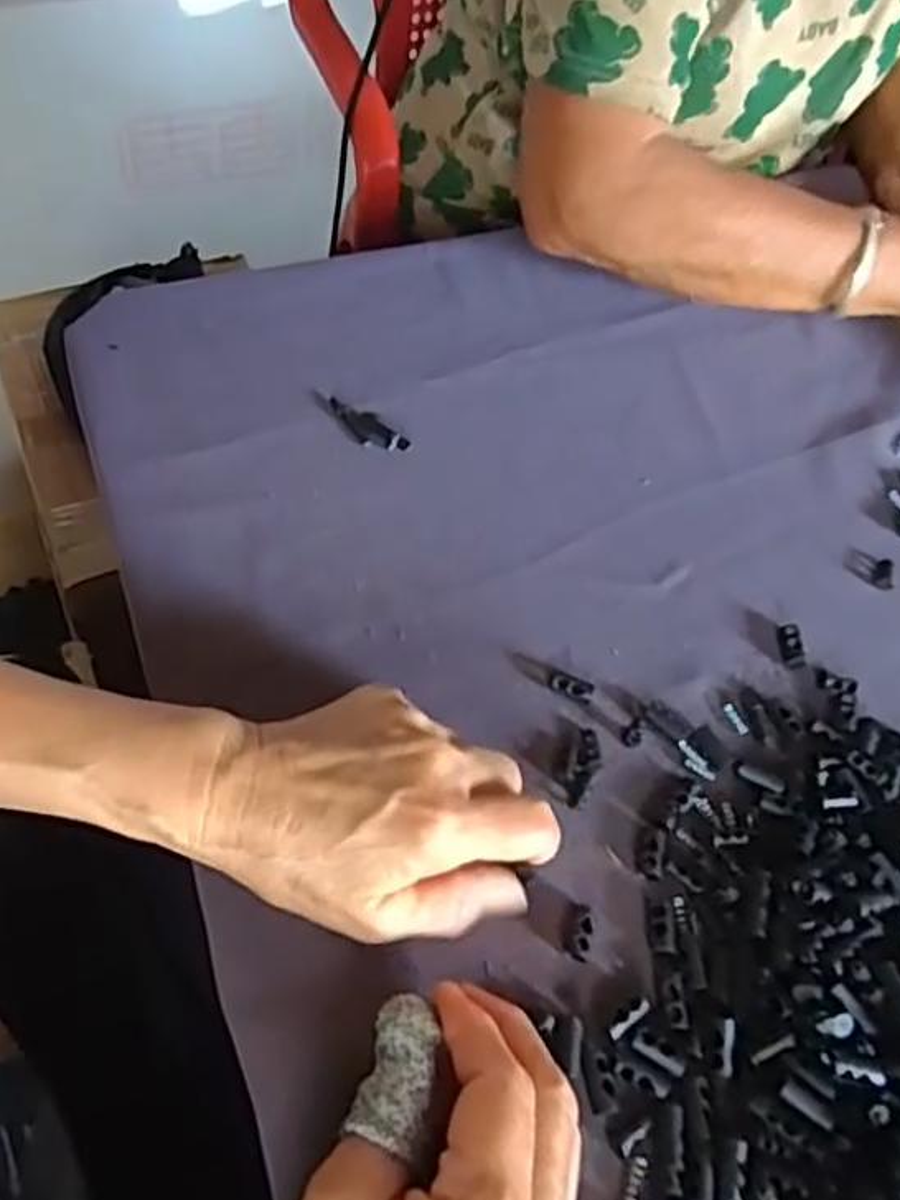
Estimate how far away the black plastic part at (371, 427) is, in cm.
48.3
